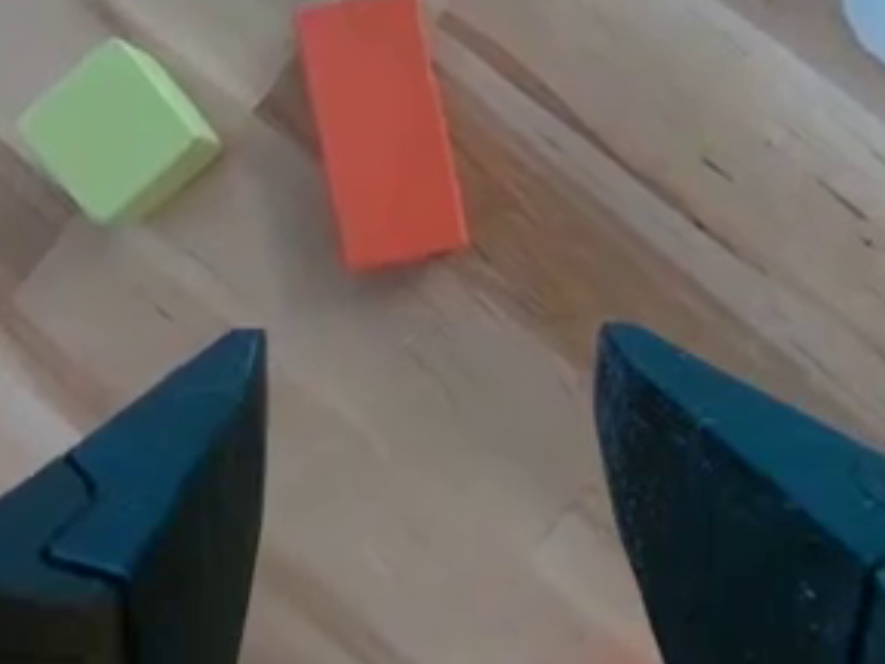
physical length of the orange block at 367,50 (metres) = 0.060
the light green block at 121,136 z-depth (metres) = 0.216
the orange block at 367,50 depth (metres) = 0.228
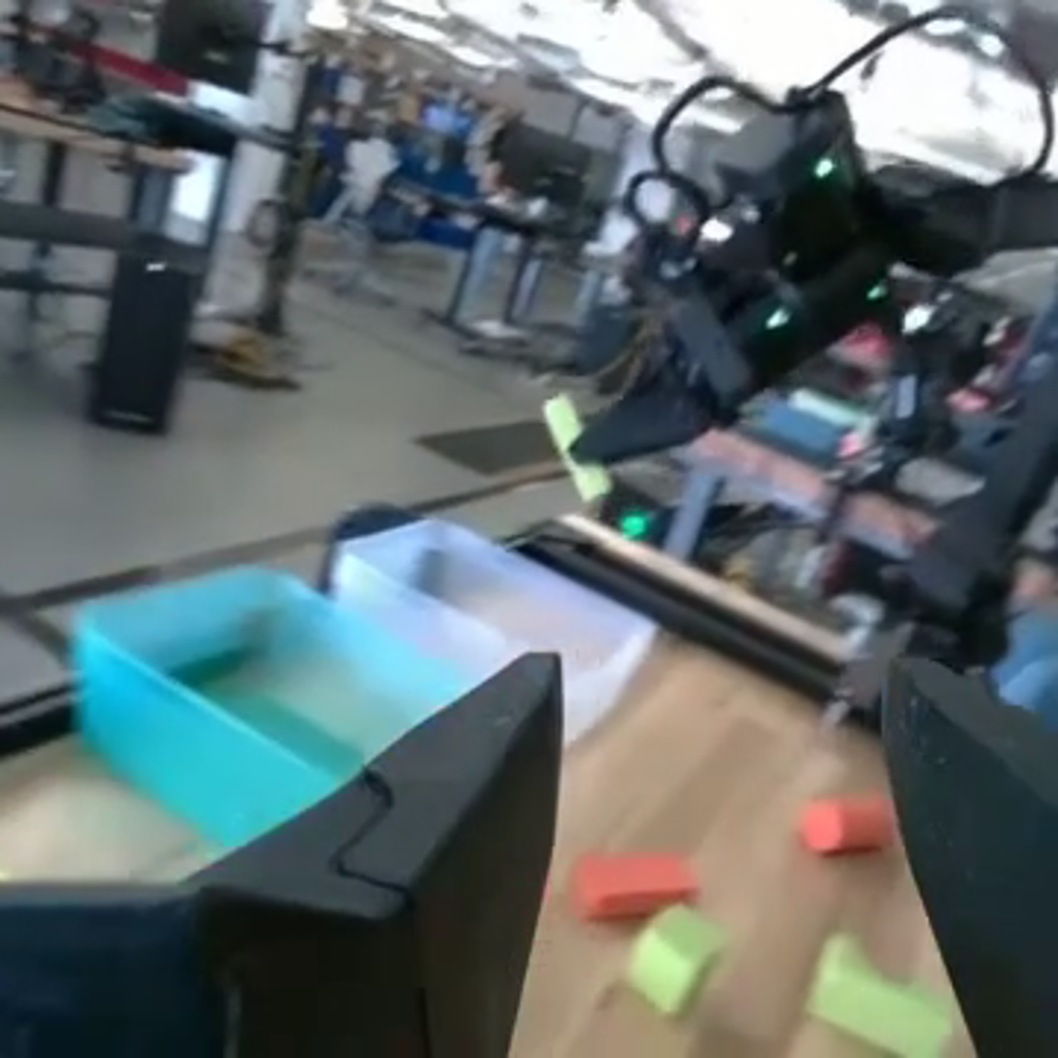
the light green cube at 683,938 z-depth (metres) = 0.424
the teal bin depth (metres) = 0.534
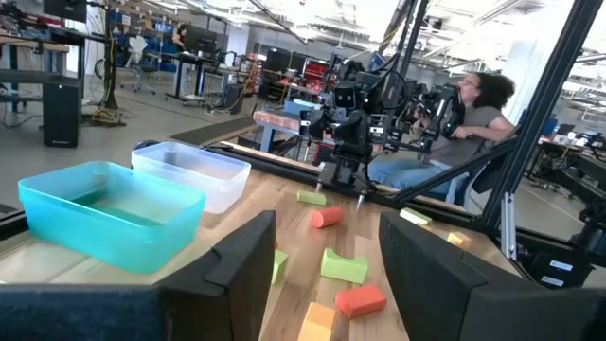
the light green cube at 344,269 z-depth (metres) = 0.424
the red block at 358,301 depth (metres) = 0.370
